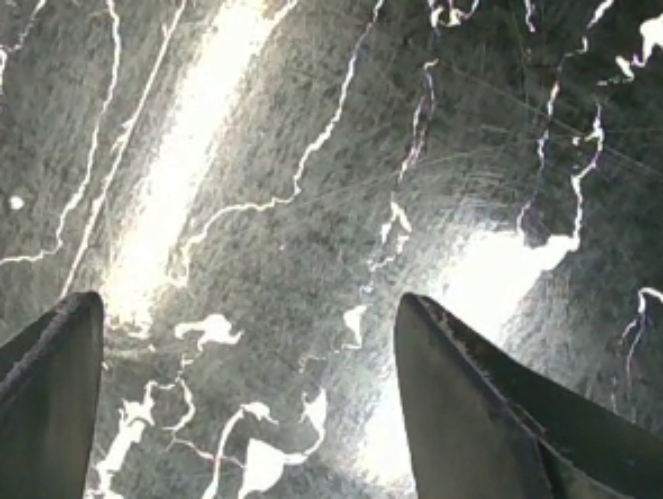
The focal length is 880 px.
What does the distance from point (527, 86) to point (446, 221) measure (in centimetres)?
4.4

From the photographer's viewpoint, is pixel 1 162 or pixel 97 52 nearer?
pixel 97 52

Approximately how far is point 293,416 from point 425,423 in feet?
0.527

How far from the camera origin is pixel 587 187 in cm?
24.1

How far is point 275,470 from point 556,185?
0.427 feet

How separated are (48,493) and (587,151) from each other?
0.574 ft

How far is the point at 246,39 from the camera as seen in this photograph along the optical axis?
0.845 feet

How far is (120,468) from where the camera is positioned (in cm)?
31.2

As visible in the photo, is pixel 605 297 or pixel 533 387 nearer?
pixel 533 387

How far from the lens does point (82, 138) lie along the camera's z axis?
11.13 inches

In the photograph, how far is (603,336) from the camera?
0.251 metres

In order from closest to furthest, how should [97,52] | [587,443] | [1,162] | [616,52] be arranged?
[587,443] → [616,52] → [97,52] → [1,162]

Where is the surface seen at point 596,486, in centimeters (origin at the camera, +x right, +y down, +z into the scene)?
(2.1, 1.9, 7.3)

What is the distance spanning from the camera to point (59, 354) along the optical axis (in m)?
0.115

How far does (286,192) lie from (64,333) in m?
0.152

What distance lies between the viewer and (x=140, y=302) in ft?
0.958

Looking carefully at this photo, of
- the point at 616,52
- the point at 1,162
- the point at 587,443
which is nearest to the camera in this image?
the point at 587,443

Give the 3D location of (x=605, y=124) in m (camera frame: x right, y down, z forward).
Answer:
(0.071, -0.033, 0.236)

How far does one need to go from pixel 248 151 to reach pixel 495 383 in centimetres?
17.4

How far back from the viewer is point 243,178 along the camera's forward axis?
0.269 m

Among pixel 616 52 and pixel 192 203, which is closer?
pixel 616 52

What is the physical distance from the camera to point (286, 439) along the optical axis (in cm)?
28.9

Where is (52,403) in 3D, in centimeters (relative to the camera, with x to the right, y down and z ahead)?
(-3.6, 2.0, 11.1)
